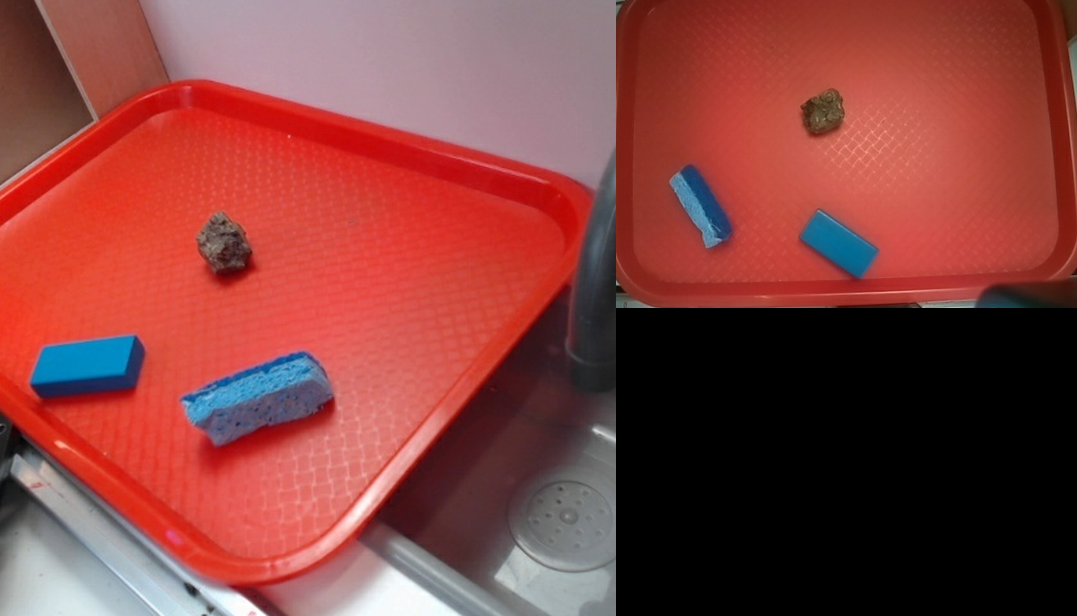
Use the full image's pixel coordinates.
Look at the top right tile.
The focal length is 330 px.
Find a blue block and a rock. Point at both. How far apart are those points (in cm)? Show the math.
Blue block: at (838, 244), depth ≈ 25.6 cm
Rock: at (823, 111), depth ≈ 26.4 cm
Difference across the image ≈ 10.7 cm
Depth difference = 26.4 − 25.6 = 0.8 cm
Distance = √(difference across the image² + depth difference²) = √(10.7² + 0.8²) = 10.7 cm
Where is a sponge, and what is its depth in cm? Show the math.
Location: (701, 205)
Edge pixels: (680, 170), (722, 241)
Size in pixels = √((722 − 680)² + (241 − 170)²) = 82 px
Actual size ≈ 6.3 cm
Depth = focal length × actual size ÷ size in pixels = 330 × 6.3 ÷ 82 = 25.4 cm
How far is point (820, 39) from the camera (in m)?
0.274
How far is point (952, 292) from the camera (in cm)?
25.2
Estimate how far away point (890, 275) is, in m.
0.265
